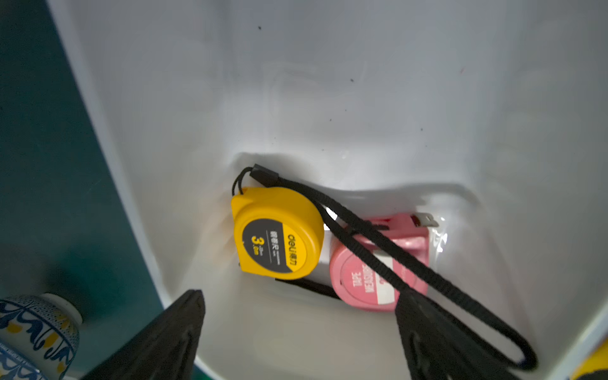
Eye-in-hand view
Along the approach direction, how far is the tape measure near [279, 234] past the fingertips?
That'd be 3.2 cm.
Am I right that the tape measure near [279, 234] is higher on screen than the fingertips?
Yes.
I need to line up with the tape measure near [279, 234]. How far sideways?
Looks like 1.2 cm left.
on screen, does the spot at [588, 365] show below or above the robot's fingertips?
In the frame, the spot at [588, 365] is below the robot's fingertips.
